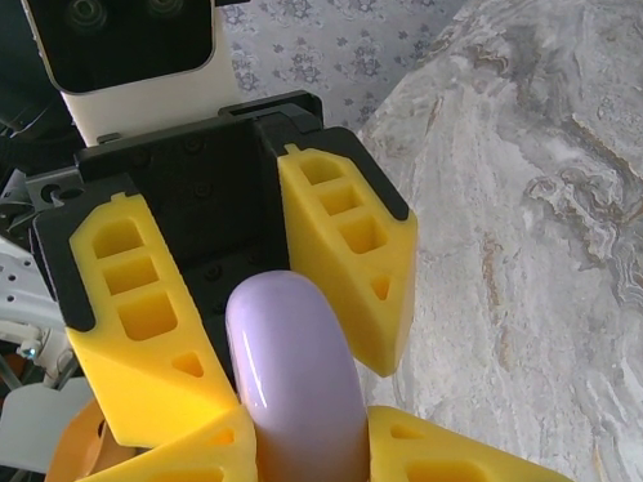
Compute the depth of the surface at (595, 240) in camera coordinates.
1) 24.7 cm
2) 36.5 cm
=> 2)
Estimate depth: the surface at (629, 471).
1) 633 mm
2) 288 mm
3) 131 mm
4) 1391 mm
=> 2)
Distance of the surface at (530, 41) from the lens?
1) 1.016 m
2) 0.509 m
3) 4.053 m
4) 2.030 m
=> 2)
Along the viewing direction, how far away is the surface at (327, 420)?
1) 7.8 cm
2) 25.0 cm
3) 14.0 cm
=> 1)
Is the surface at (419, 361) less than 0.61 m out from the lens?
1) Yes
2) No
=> 1)
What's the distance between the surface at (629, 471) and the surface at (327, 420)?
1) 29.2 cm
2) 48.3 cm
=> 1)
